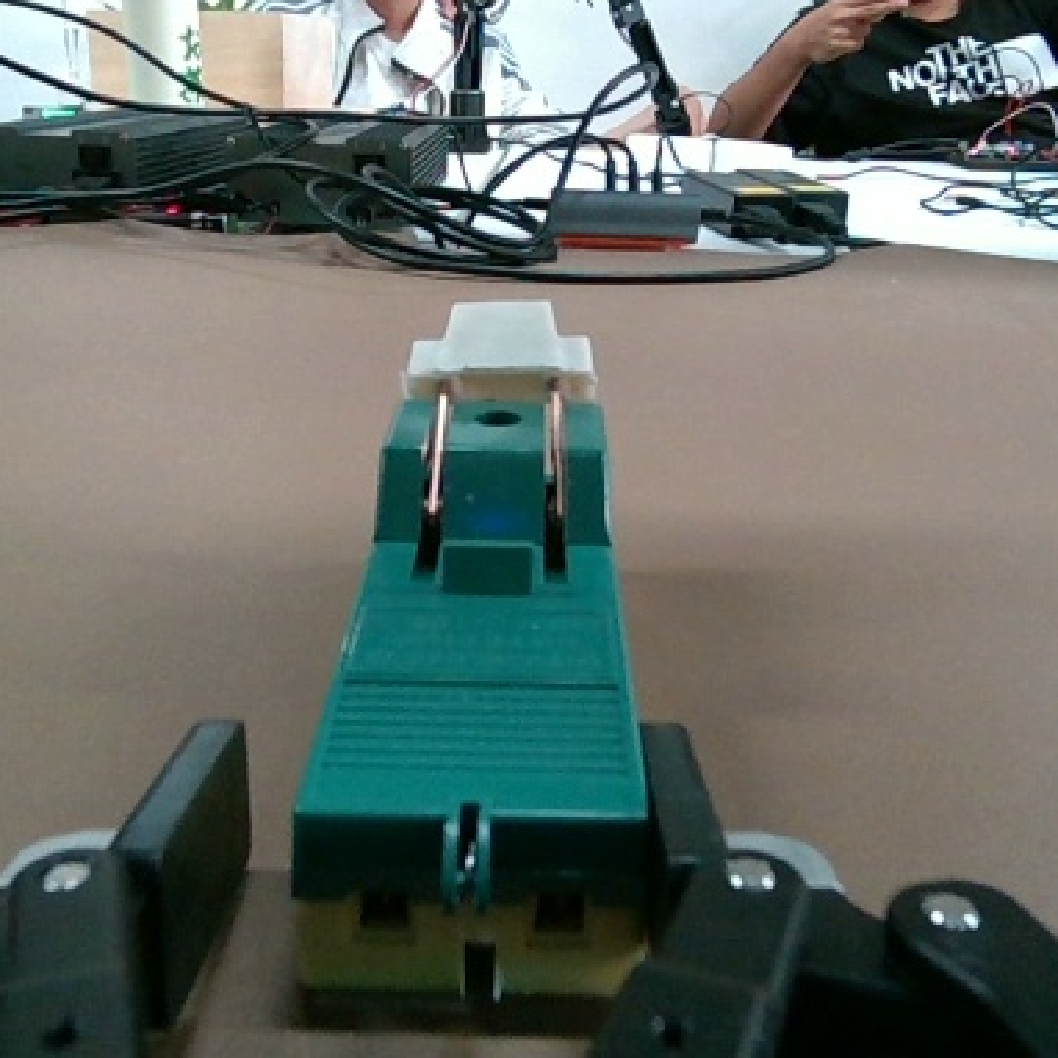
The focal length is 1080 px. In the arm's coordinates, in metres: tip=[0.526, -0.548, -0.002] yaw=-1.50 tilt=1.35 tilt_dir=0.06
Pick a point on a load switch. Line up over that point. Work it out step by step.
Load switch: at (477, 646)
Where the gripper would land: (458, 812)
Error right in the picture ~ 0.002 m
Error up in the picture ~ 0.005 m
Picture right, in the arm's axes = (cos(yaw), sin(yaw)) = (cos(-1.50), sin(-1.50)) = (0.071, -0.997)
Picture up, in the arm's axes = (-sin(yaw), cos(yaw)) = (0.997, 0.071)
Move = error right * picture right + error up * picture up = 0.002 * (0.071, -0.997) + 0.005 * (0.997, 0.071) = (0.005, -0.002) m
New position = tip + move = (0.526, -0.548) + (0.005, -0.002) = (0.531, -0.550) m
Distance to move = sqrt(0.005**2 + (-0.002)**2) = 0.005 m
Lined up already (within 0.02 m)? 0.005 < 0.02, so yes
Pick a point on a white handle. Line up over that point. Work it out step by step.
White handle: at (497, 355)
Where the gripper would land: (458, 812)
Error right in the picture ~ 0.003 m
Error up in the picture ~ 0.074 m
Picture right, in the arm's axes = (cos(yaw), sin(yaw)) = (cos(-1.50), sin(-1.50)) = (0.071, -0.997)
Picture up, in the arm's axes = (-sin(yaw), cos(yaw)) = (0.997, 0.071)
Move = error right * picture right + error up * picture up = 0.003 * (0.071, -0.997) + 0.074 * (0.997, 0.071) = (0.074, 0.002) m
New position = tip + move = (0.526, -0.548) + (0.074, 0.002) = (0.600, -0.546) m
Distance to move = sqrt(0.074**2 + 0.002**2) = 0.074 m
Lined up already (within 0.02 m)? 0.074 >= 0.02, so no
